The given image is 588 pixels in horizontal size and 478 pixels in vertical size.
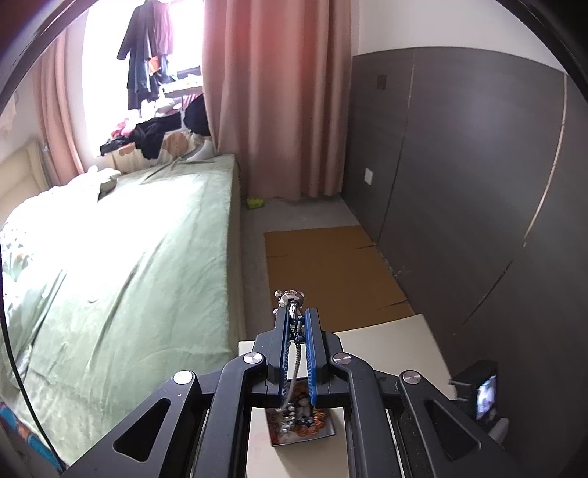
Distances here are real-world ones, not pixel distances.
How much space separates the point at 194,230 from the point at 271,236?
71.6cm

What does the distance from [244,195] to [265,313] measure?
0.998 m

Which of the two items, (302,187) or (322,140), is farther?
(302,187)

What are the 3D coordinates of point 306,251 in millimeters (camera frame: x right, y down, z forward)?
(63, -22, 1331)

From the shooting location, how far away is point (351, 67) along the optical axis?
113.5 cm

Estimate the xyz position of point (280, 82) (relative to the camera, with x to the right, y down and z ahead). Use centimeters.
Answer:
(-9.6, -107.9, 111.4)

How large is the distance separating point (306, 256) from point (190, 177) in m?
0.808

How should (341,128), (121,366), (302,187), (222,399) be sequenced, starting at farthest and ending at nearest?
(302,187) > (341,128) > (121,366) > (222,399)

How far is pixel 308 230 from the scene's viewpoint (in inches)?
58.73

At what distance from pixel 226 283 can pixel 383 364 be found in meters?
0.439

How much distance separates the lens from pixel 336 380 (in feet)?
0.242

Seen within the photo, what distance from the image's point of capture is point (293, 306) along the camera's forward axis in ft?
0.419

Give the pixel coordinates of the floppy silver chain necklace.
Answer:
(297, 355)

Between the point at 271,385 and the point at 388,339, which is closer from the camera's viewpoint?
the point at 271,385

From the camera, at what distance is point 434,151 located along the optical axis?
729 millimetres

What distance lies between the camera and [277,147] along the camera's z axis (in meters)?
1.422

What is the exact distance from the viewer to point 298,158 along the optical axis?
1.463 meters

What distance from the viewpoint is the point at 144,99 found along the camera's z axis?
131.7 cm
